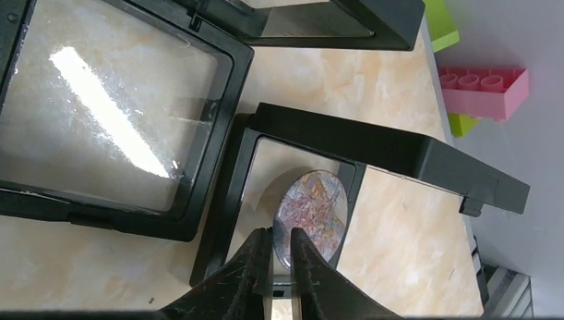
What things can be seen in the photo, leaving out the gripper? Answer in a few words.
Black frames with clear panels, a round disc, toy blocks

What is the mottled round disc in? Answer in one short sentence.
The disc is in an open black frame.

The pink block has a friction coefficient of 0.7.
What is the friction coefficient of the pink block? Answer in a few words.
0.7

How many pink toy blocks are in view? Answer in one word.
One

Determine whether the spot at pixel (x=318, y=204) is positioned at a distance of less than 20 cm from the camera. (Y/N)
Y

